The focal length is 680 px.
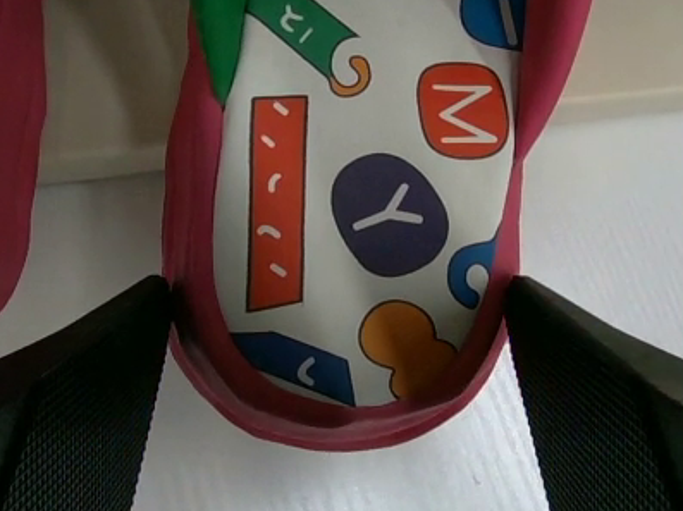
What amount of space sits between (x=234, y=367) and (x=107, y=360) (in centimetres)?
2.7

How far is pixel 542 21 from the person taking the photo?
5.57 inches

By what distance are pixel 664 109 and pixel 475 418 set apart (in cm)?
12.0

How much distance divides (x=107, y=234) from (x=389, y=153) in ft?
0.309

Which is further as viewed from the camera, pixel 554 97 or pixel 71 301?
pixel 71 301

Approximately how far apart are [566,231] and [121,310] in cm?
15.2

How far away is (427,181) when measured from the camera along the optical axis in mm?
142

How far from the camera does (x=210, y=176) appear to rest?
134 mm

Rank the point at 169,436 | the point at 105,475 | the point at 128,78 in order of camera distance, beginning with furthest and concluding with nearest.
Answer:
the point at 169,436 → the point at 128,78 → the point at 105,475

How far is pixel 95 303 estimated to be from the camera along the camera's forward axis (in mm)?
191

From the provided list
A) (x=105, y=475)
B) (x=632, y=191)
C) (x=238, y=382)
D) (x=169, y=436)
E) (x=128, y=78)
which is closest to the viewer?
(x=105, y=475)

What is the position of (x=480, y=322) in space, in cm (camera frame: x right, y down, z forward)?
(2.9, 1.4, 14.1)

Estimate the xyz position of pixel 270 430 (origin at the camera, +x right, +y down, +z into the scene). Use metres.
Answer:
(-0.014, 0.036, 0.141)

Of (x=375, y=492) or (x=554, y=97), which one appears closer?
(x=554, y=97)

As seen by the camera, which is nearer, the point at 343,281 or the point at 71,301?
the point at 343,281

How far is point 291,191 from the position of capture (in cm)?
13.7

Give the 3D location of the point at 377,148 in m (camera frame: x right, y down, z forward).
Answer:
(0.008, -0.022, 0.141)

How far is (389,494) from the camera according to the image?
20.3cm

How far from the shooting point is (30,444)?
0.279 ft

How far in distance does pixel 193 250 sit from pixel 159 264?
66 mm

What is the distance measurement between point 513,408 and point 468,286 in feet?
0.286

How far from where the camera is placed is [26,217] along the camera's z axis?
0.147m

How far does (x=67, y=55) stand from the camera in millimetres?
169
